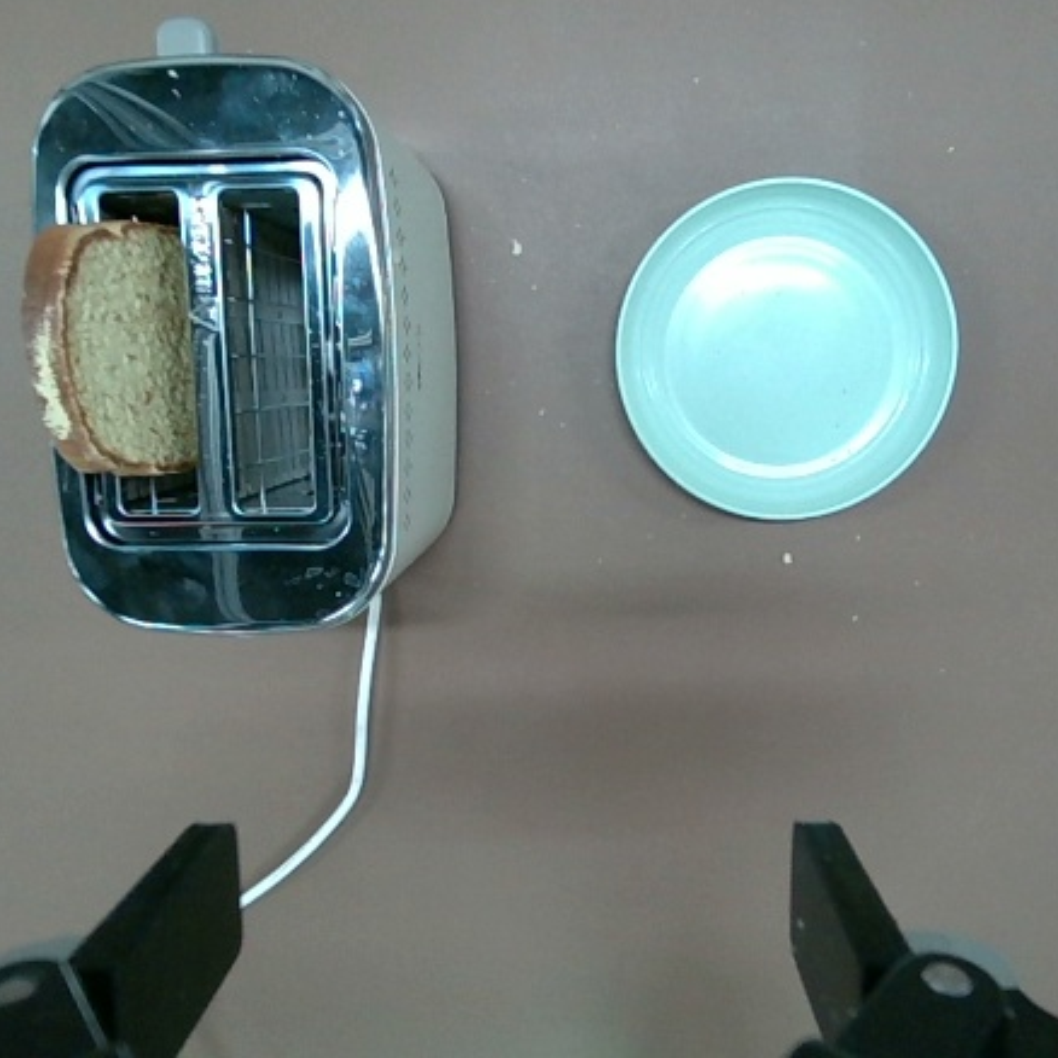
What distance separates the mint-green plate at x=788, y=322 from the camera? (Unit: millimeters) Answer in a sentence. The mint-green plate at x=788, y=322 appears at a camera distance of 560 mm.
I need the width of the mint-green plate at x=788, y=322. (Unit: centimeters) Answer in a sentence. The width of the mint-green plate at x=788, y=322 is 19.9 cm.
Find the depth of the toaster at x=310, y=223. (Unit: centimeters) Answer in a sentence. Measured from the camera, the toaster at x=310, y=223 is 39.1 cm away.
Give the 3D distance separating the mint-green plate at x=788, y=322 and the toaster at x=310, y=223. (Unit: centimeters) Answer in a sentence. The direct distance between the mint-green plate at x=788, y=322 and the toaster at x=310, y=223 works out to 29.2 cm.
